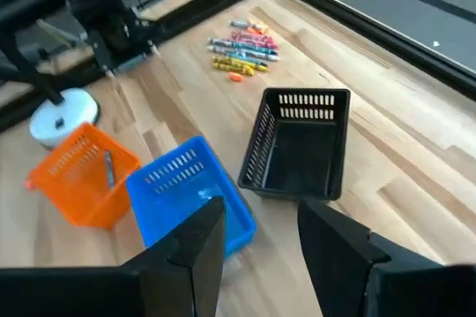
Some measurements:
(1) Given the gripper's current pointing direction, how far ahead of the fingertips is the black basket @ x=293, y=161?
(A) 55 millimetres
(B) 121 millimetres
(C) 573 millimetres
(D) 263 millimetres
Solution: D
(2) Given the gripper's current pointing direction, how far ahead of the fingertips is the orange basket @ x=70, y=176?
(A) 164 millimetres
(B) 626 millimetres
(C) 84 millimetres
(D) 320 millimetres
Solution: D
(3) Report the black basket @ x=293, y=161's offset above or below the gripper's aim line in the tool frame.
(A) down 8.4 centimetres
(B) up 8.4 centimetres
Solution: A
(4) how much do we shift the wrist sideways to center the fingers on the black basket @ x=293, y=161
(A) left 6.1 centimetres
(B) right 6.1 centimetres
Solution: B
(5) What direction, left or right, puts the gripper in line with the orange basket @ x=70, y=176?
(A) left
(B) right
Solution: A
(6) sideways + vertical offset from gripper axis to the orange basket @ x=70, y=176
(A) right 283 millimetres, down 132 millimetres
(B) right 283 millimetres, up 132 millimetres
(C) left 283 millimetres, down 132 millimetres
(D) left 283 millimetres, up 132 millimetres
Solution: C
